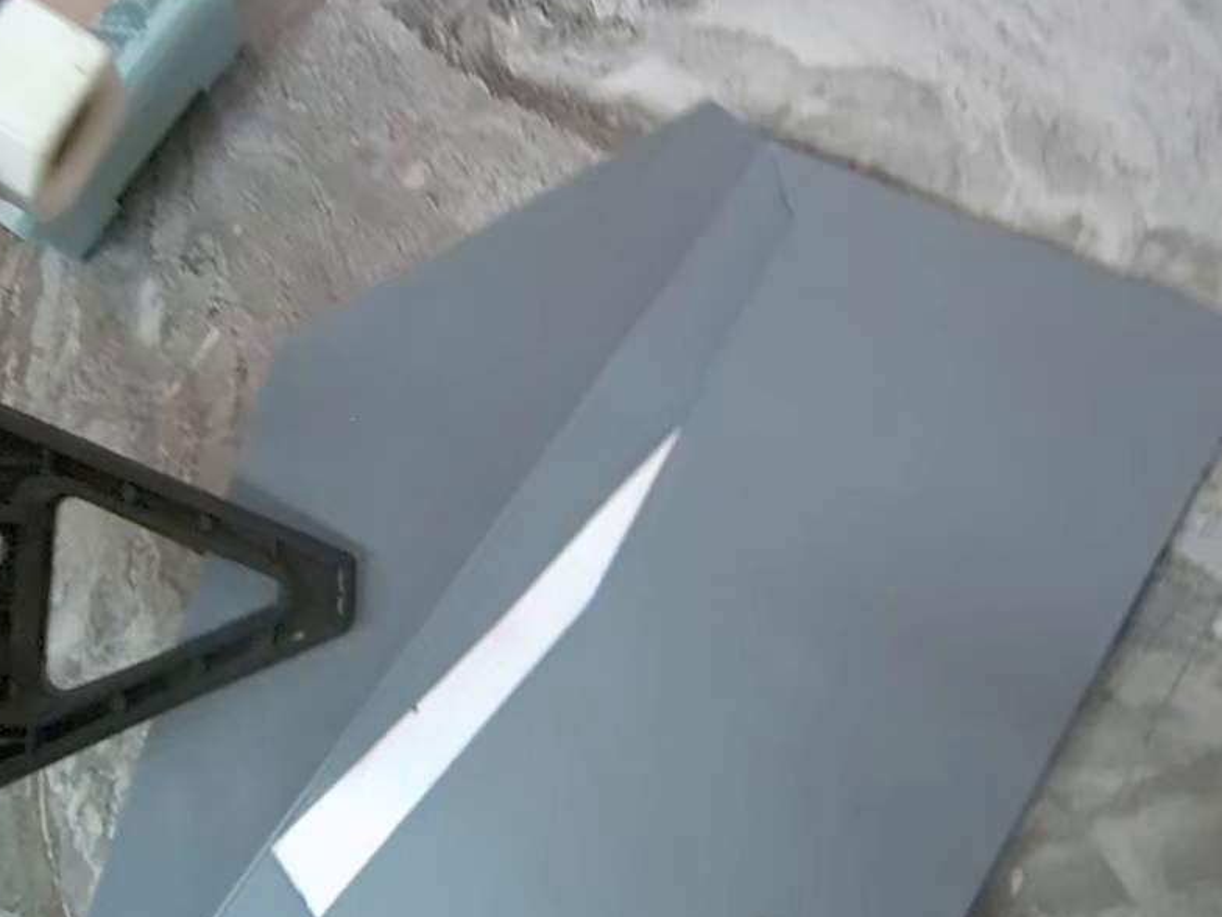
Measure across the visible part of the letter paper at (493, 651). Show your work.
Actual size ≈ 13.3 cm
Opposite edges: (293, 886), (677, 436)
Size in pixels = √((677 − 293)² + (886 − 436)²) = 592 px
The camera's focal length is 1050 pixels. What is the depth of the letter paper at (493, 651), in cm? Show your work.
Depth = focal length × actual size / size in pixels = 1050 × 13.3 / 592 = 23.6 cm
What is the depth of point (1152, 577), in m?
0.192
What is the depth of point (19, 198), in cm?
18.9
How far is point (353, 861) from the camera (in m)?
0.238
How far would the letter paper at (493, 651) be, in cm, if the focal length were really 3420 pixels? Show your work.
Depth = focal length × actual size / size in pixels = 3420 × 13.3 / 592 = 76.8 cm
